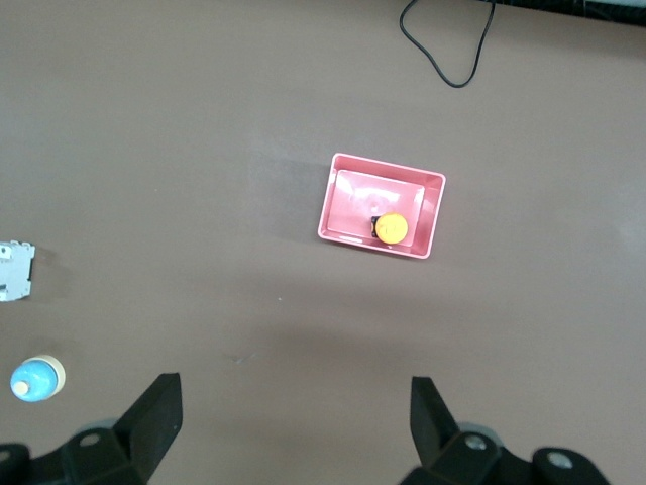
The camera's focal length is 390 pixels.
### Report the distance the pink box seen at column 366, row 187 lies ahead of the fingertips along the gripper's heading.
40.7 cm

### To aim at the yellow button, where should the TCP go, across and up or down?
right by 9.4 cm, then up by 4.4 cm

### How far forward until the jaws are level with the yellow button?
32.4 cm

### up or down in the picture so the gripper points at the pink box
up

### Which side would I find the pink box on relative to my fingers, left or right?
right

